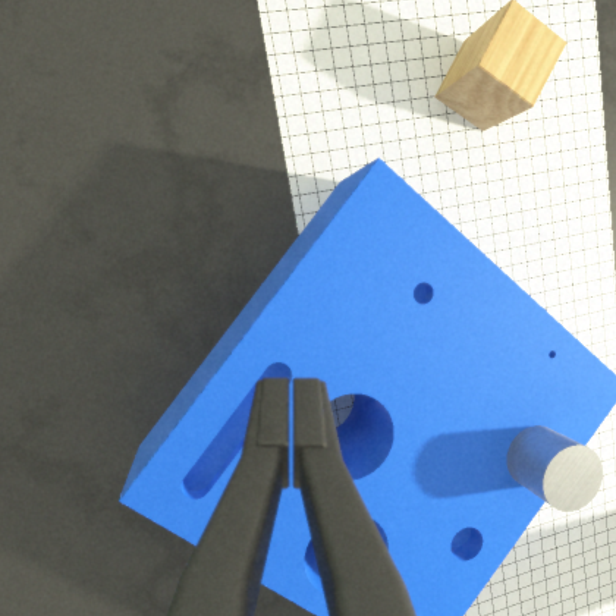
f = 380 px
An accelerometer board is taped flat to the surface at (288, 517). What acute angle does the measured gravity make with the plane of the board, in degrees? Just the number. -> 90
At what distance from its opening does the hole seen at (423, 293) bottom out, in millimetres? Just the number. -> 6
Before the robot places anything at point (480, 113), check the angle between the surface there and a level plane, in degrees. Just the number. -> 90
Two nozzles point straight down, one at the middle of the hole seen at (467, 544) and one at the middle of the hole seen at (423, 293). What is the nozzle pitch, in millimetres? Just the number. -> 134
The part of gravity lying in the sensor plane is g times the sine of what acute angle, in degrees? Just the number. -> 16
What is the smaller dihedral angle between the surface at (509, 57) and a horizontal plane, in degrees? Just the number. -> 0
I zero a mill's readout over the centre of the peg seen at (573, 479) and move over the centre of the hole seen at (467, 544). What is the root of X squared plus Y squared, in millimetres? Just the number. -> 58
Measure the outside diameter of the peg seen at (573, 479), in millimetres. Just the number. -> 33
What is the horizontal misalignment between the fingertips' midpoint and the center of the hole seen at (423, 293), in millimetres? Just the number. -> 80
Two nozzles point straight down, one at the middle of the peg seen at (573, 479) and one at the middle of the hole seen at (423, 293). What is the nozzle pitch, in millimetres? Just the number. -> 109
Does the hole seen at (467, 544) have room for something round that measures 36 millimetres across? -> no
